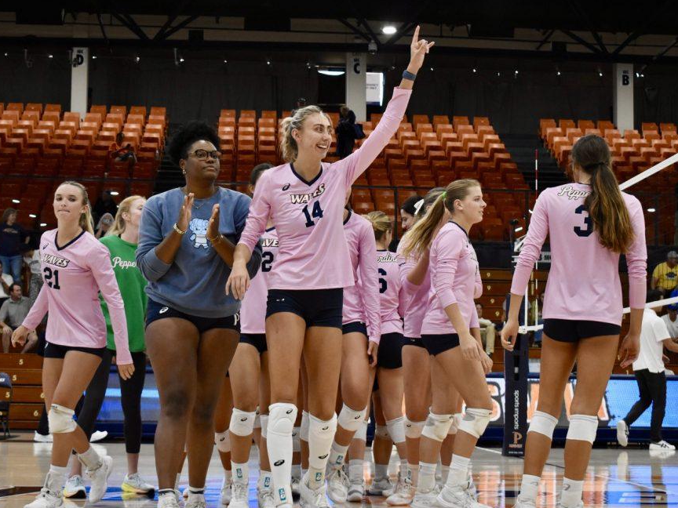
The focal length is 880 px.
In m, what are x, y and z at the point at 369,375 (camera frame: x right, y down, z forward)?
(0.19, 0.76, 5.44)

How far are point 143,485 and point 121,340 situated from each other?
1245 mm

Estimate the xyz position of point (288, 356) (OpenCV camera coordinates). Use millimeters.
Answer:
(-224, 454, 3888)

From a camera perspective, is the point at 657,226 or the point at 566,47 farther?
the point at 566,47

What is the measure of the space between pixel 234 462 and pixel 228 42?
63.9 feet

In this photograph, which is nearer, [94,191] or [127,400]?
[127,400]

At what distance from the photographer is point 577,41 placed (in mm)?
22816

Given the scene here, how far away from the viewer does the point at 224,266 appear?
4.24m

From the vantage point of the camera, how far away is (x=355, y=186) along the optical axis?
1545cm

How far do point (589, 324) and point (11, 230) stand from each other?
11.9 meters

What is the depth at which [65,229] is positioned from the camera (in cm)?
510

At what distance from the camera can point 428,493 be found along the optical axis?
4.95m

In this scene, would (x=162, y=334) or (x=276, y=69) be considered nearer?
(x=162, y=334)

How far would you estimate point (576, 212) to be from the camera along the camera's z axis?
4.30 metres

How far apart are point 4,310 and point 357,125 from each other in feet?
32.4

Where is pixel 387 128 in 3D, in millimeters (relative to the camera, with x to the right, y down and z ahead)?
(224, -581, 4079)

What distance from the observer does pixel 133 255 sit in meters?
6.03

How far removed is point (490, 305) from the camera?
15603 mm

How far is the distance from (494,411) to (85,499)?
6778 mm

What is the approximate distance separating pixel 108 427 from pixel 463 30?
17.9m

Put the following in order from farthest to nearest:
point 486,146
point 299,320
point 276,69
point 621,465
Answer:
point 276,69, point 486,146, point 621,465, point 299,320

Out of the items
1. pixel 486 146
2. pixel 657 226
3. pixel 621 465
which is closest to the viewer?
pixel 621 465

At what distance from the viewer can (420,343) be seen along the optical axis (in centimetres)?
566
